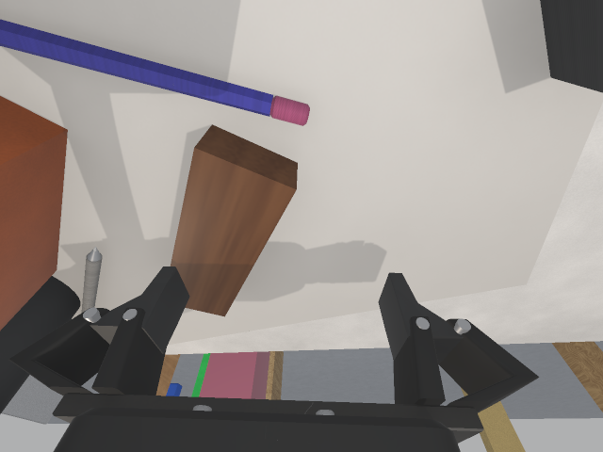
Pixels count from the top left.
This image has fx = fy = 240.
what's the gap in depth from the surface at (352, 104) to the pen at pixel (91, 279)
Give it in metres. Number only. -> 0.062
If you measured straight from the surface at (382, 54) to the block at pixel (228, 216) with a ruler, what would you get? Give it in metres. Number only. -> 0.079
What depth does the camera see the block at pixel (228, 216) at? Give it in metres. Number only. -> 0.099
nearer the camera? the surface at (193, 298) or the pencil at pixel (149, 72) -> pencil at pixel (149, 72)
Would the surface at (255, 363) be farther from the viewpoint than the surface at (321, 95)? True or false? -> True.
